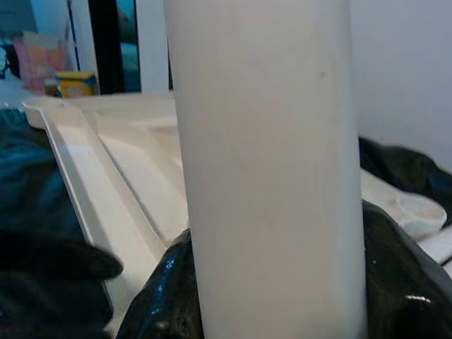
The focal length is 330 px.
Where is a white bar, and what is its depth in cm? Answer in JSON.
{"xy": [260, 61], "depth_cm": 5.6}
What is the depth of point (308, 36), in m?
0.056
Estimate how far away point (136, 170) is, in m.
0.419
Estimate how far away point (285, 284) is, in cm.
5.7
